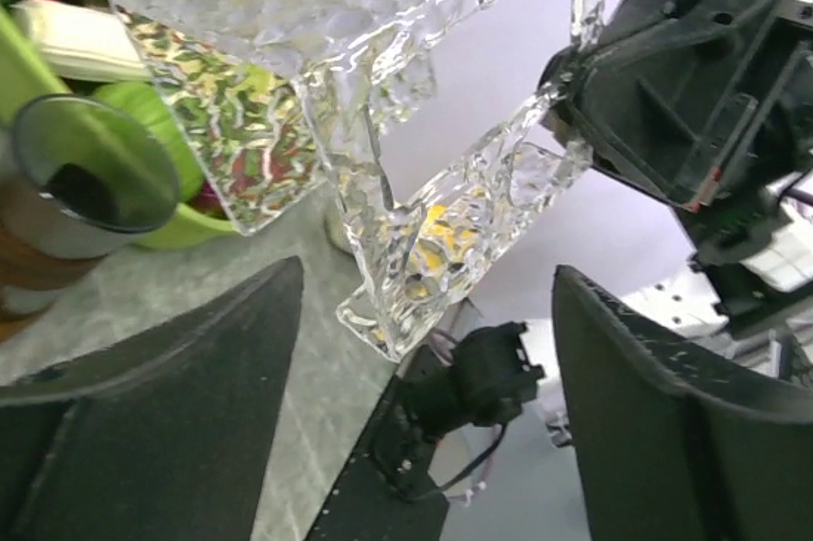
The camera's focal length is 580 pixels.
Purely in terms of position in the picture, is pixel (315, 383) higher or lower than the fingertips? Lower
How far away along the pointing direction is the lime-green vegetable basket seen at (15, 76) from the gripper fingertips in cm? 21.1 centimetres
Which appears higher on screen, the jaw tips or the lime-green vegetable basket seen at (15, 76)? The lime-green vegetable basket seen at (15, 76)
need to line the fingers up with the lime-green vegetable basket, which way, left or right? Left
